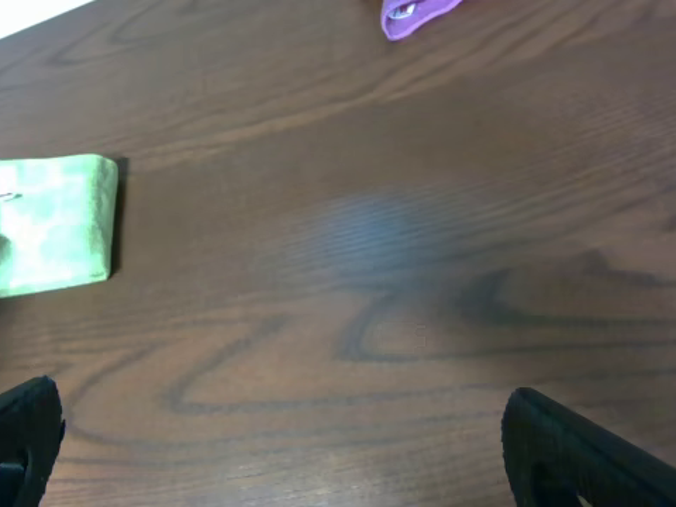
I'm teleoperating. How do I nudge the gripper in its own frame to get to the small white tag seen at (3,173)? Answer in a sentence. The TCP reaches the small white tag seen at (3,173) after a tool-frame translation of 26.5cm left, 4.1cm down and 35.0cm forward.
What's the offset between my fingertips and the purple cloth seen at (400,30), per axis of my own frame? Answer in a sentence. To land the fingertips on the purple cloth, translate the gripper 11.2cm right, 8.3cm up and 40.8cm forward.
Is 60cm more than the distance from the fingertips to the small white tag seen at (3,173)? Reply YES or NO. YES
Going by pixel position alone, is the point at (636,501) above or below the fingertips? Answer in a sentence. The point at (636,501) appears below the fingertips in the image.
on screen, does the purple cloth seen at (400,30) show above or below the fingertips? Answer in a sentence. The purple cloth seen at (400,30) appears above the fingertips in the 2D image.
